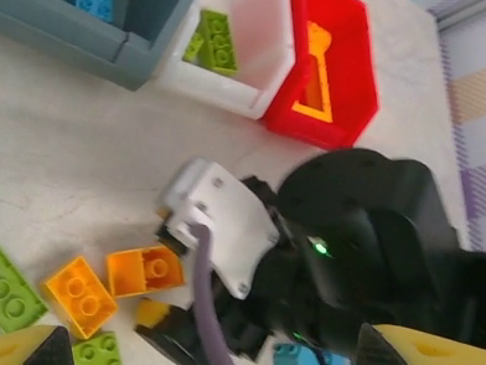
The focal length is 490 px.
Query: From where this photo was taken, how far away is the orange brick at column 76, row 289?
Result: 33.7cm
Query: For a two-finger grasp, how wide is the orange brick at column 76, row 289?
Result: 3.5cm
